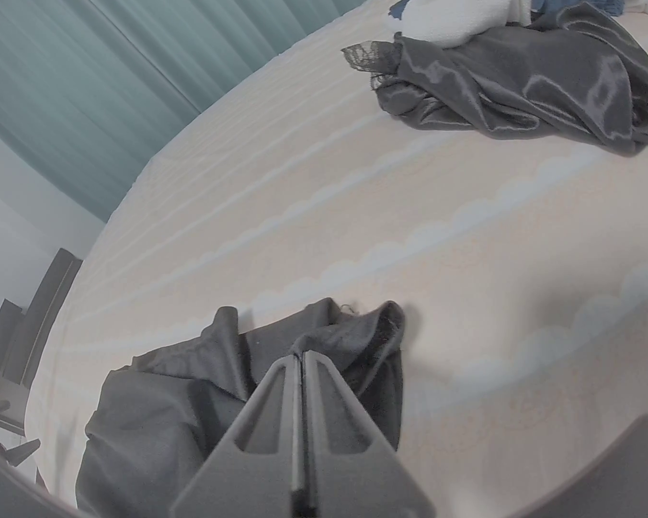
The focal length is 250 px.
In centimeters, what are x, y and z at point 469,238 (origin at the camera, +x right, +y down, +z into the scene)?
(7.8, -1.0, 12.4)

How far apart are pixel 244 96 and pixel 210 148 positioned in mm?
291

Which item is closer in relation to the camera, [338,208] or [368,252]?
[368,252]

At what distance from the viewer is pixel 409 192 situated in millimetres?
158

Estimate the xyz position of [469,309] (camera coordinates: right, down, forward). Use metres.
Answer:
(0.068, 0.025, 0.109)

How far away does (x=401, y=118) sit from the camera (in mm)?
195

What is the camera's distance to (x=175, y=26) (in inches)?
32.02

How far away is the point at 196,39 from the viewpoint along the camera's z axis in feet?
2.958

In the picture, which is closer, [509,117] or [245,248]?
[509,117]

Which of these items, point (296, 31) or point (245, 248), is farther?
point (296, 31)

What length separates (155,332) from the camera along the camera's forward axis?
0.225 meters

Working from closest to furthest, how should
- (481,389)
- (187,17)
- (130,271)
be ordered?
(481,389) < (130,271) < (187,17)

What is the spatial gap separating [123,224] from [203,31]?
1.133 metres

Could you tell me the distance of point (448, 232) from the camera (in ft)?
0.433

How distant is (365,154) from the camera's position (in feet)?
0.653

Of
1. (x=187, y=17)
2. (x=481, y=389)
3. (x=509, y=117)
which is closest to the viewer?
(x=481, y=389)

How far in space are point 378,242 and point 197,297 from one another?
17.3 cm

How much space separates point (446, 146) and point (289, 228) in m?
0.135

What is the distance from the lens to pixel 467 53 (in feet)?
0.458

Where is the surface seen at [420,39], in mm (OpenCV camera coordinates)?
(88, -180, 156)

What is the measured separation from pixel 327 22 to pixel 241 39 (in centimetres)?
46.9

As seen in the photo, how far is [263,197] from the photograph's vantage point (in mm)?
246

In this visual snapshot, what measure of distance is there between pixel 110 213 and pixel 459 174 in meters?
2.678
